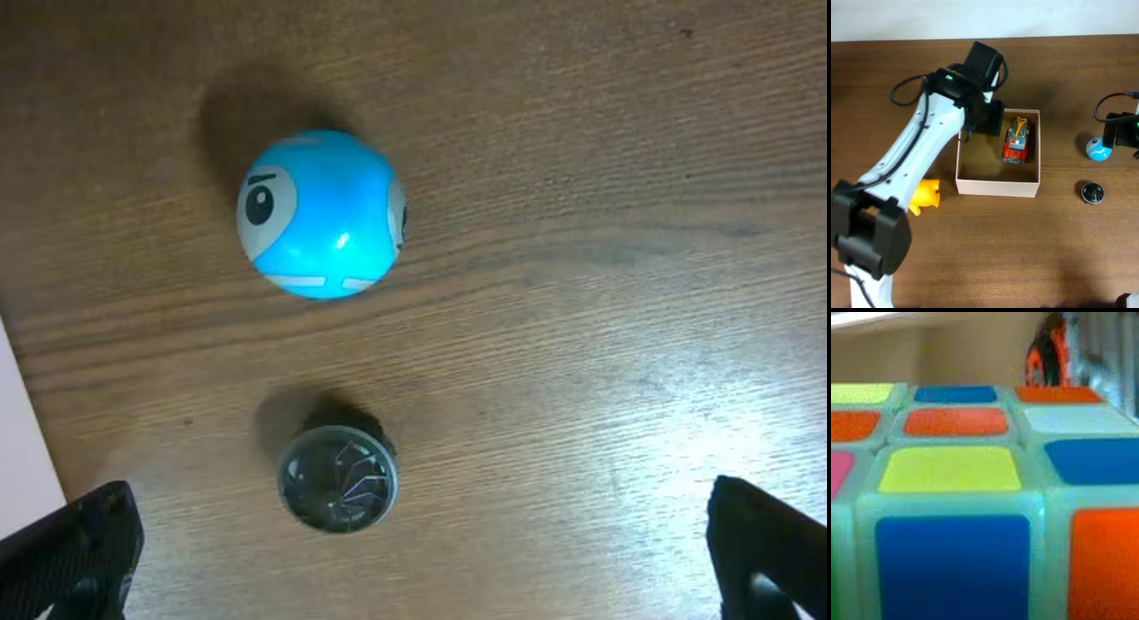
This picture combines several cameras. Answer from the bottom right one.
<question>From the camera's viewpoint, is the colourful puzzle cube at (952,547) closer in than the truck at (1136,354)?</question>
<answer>Yes</answer>
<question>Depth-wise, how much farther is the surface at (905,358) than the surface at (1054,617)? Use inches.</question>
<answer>Approx. 6.7 inches</answer>
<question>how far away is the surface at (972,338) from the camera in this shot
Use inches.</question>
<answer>Approx. 9.2 inches</answer>
